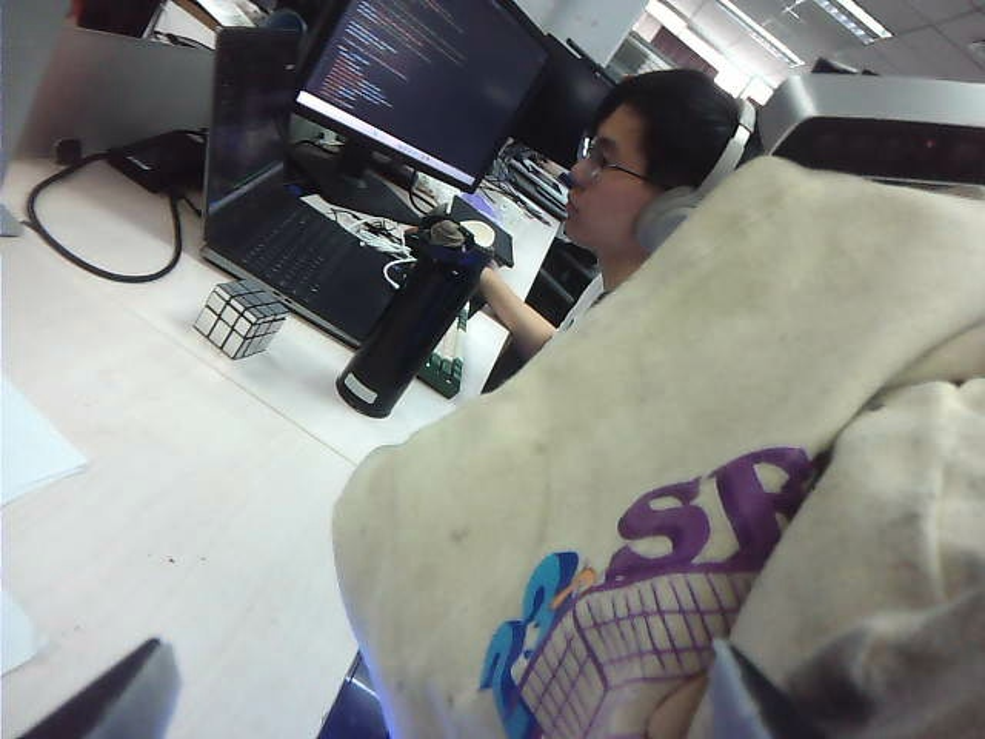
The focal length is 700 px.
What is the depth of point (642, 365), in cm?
17.6
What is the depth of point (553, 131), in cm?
303.1
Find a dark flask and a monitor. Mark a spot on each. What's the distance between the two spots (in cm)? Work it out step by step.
Dark flask: pixel (442, 280), depth: about 74.7 cm
Monitor: pixel (559, 116), depth: about 298.6 cm
Gap across the image: about 103.6 cm
Depth gap = 298.6 - 74.7 = 223.9 cm
Distance = sqrt(gap across the image^2 + depth gap^2) = sqrt(103.6^2 + 223.9^2) = 246.7 cm
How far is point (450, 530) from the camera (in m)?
0.179
